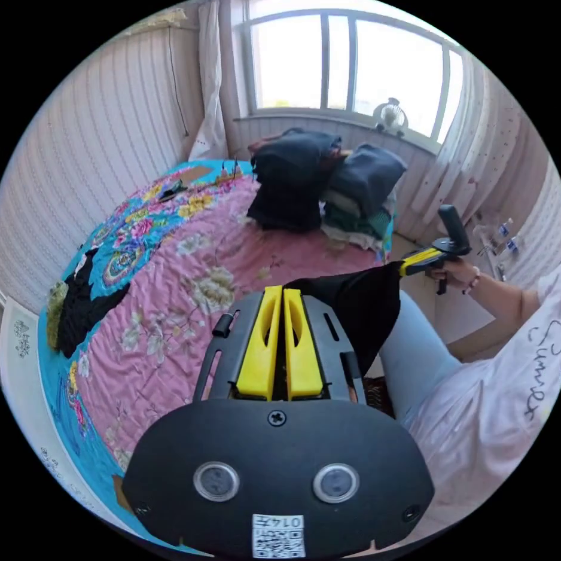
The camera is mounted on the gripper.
> What's the straight distance from the surface at (212, 202) over to the surface at (259, 268)?
Around 62.8 centimetres.
> Which one's nearer, the surface at (212, 202) or the surface at (283, 140)?
The surface at (283, 140).
> depth check: the surface at (152, 227) vs the surface at (259, 268), which is farther
The surface at (152, 227).
> Report the depth value at the surface at (341, 191).
Around 57.1 centimetres.
> Distance between the surface at (341, 191) and the surface at (152, 227) please
Around 105.7 centimetres.
